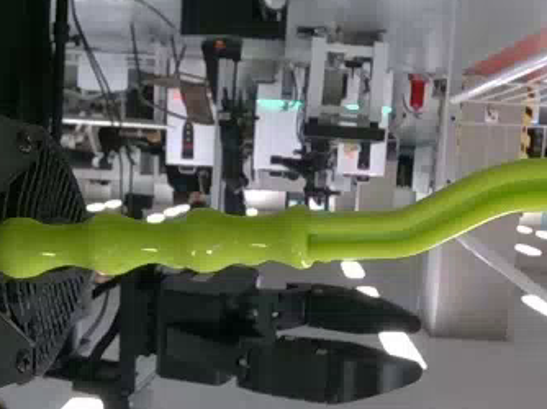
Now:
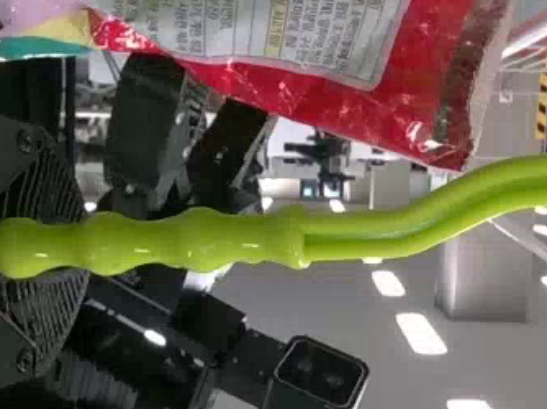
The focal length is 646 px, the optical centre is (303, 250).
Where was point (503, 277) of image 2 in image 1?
[482, 298]
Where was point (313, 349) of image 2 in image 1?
moved
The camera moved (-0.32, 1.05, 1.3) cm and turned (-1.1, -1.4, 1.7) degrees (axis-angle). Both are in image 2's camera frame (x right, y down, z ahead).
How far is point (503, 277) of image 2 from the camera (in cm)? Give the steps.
Same point in image 1: (482, 298)
Lens distortion: small
With the camera's turn undone = (482, 298) rotated by (1.1, 1.4, -1.7) degrees = (500, 280)
Parallax in x = 500 - 503 = -3 px, too small to triangulate
Estimated depth ~ 487.3 cm
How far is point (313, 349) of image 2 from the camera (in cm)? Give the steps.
Same point in image 1: it moved, so can't triangulate
Estimated depth ~ 35.6 cm
